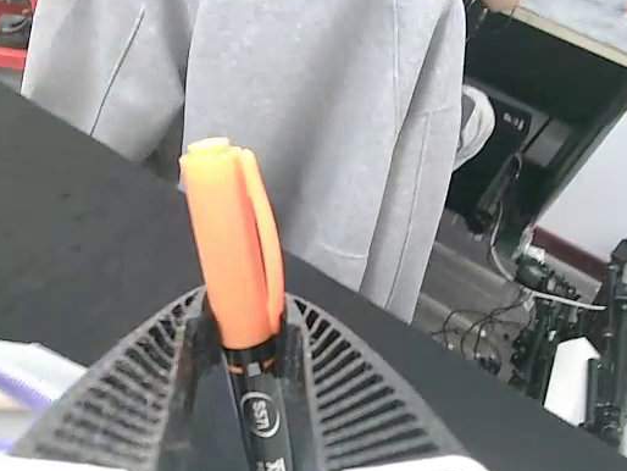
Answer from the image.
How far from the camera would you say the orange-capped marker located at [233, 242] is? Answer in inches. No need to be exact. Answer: Around 5 in.
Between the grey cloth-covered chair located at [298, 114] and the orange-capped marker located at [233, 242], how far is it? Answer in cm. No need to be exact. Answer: Somewhere around 55 cm.
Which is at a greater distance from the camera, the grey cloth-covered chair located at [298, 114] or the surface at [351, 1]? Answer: It would be the grey cloth-covered chair located at [298, 114].
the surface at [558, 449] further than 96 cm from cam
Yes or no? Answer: no
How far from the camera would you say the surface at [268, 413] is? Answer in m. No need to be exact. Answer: I'd estimate 0.14 m.
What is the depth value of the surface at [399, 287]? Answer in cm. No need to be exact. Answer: Looks like 74 cm.
